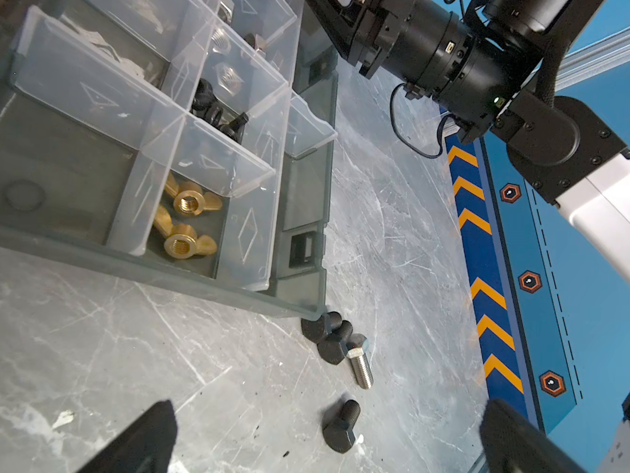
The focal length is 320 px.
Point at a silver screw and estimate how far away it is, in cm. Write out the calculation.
Location: (356, 355)
Edge pixels: (353, 335), (363, 388)
Apparent size = √((363 − 353)² + (388 − 335)²) = 54 px
Real size ≈ 5.4 cm
Depth = focal length × real size ÷ apparent size = 320 × 5.4 ÷ 54 = 32.0 cm
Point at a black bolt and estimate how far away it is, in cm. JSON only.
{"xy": [340, 428], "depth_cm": 27.0}
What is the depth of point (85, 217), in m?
0.171
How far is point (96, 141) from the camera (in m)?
0.182
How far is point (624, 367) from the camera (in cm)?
60.6
